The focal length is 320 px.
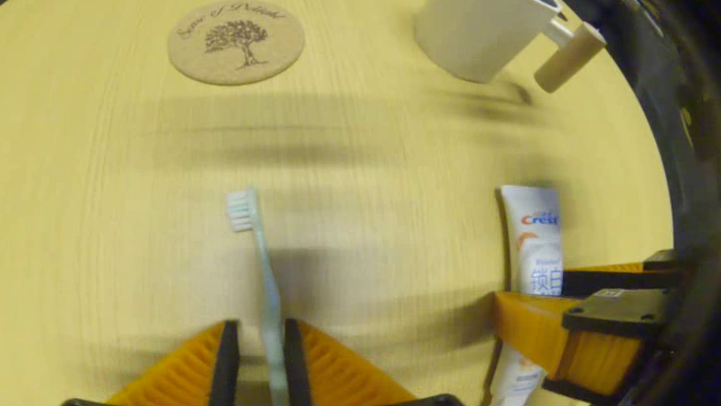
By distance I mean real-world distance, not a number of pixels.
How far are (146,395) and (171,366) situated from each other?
0.073ft

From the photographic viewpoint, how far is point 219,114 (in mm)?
160

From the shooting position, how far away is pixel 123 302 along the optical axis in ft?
0.390

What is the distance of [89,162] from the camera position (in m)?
0.129

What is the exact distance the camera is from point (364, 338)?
15.3cm

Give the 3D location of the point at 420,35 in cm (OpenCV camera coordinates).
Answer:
(5.8, -14.4, 21.4)

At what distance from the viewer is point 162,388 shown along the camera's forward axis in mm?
75

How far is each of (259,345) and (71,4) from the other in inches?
15.00

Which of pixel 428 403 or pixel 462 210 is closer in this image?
pixel 428 403

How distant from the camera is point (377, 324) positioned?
156mm

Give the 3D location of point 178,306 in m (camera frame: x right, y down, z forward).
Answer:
(-0.086, 0.060, 0.129)

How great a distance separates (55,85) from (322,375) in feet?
0.872

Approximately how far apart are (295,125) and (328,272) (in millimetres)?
94

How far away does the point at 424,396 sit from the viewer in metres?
0.156

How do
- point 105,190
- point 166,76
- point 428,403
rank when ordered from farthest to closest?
point 166,76
point 105,190
point 428,403

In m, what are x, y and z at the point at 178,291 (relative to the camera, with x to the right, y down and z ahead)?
(-0.087, 0.051, 0.130)

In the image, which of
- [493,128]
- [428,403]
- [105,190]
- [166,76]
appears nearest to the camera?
[428,403]

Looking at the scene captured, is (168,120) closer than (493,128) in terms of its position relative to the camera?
Yes

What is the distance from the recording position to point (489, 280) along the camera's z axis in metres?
0.183

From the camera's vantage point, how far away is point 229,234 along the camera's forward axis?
0.478 ft

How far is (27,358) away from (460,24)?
1.227 ft

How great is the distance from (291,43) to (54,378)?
0.964 feet
